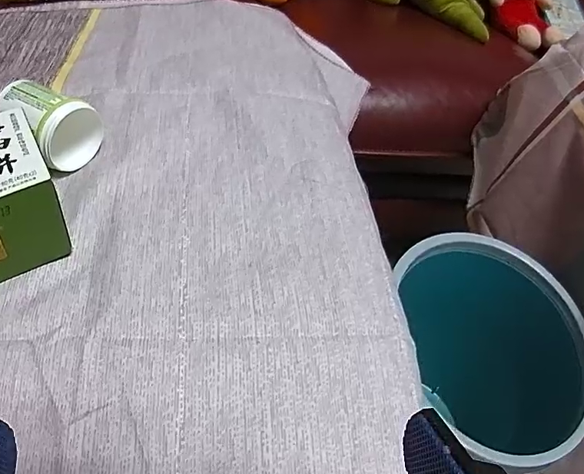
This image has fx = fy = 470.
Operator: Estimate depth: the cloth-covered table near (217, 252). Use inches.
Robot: 11.6
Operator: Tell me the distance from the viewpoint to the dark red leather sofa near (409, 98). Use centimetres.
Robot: 67.6
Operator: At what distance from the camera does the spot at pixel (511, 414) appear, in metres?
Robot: 0.454
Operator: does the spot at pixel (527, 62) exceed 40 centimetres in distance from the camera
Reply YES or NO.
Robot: YES
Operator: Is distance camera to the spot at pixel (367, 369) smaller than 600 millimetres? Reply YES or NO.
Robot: YES
